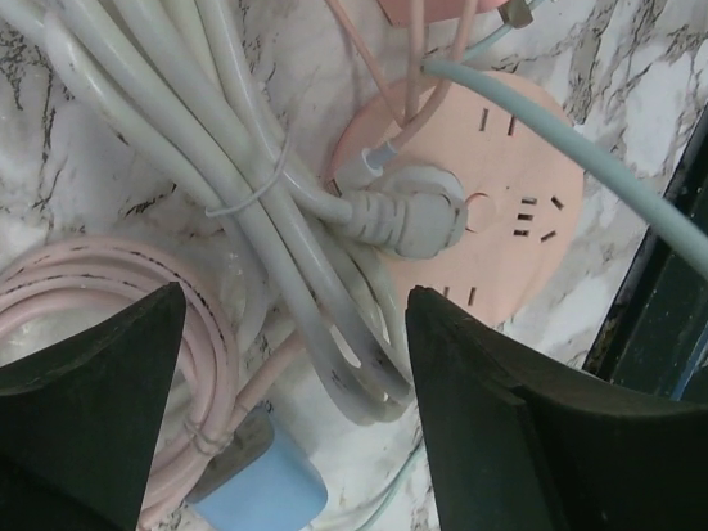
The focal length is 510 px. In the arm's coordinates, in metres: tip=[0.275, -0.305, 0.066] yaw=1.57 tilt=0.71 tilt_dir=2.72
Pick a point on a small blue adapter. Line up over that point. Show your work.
Small blue adapter: at (258, 487)
Where the gripper would land: (297, 299)
Error right in the image ≈ -0.009 m
Error up in the image ≈ -0.083 m
Image right, in the arm's axes = (cos(yaw), sin(yaw)) = (cos(1.57), sin(1.57)) = (0.001, 1.000)
Image up, in the arm's axes = (-sin(yaw), cos(yaw)) = (-1.000, 0.001)
Move = error right * image right + error up * image up = -0.009 * (0.001, 1.000) + (-0.083) * (-1.000, 0.001) = (0.083, -0.009) m
New position = tip + move = (0.275, -0.305) + (0.083, -0.009) = (0.358, -0.314) m
Distance to move = sqrt(0.083^2 + (-0.009)^2) = 0.083 m
Lined up before moving (within 0.02 m)? 0.083 >= 0.02, so no
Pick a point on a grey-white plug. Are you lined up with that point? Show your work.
Grey-white plug: at (413, 217)
Where the gripper would land: (297, 299)
Error right in the image ≈ 0.029 m
Error up in the image ≈ 0.025 m
Image right, in the arm's axes = (cos(yaw), sin(yaw)) = (cos(1.57), sin(1.57)) = (0.001, 1.000)
Image up, in the arm's axes = (-sin(yaw), cos(yaw)) = (-1.000, 0.001)
Move = error right * image right + error up * image up = 0.029 * (0.001, 1.000) + 0.025 * (-1.000, 0.001) = (-0.025, 0.029) m
New position = tip + move = (0.275, -0.305) + (-0.025, 0.029) = (0.250, -0.276) m
Distance to move = sqrt((-0.025)^2 + 0.029^2) = 0.038 m
Lined up (within 0.02 m)? 0.038 >= 0.02, so no
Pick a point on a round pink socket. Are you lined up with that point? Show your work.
Round pink socket: at (509, 224)
Where the gripper would land: (297, 299)
Error right in the image ≈ 0.090 m
Error up in the image ≈ 0.013 m
Image right, in the arm's axes = (cos(yaw), sin(yaw)) = (cos(1.57), sin(1.57)) = (0.001, 1.000)
Image up, in the arm's axes = (-sin(yaw), cos(yaw)) = (-1.000, 0.001)
Move = error right * image right + error up * image up = 0.090 * (0.001, 1.000) + 0.013 * (-1.000, 0.001) = (-0.013, 0.090) m
New position = tip + move = (0.275, -0.305) + (-0.013, 0.090) = (0.262, -0.215) m
Distance to move = sqrt((-0.013)^2 + 0.090^2) = 0.091 m
Lined up (within 0.02 m)? 0.091 >= 0.02, so no
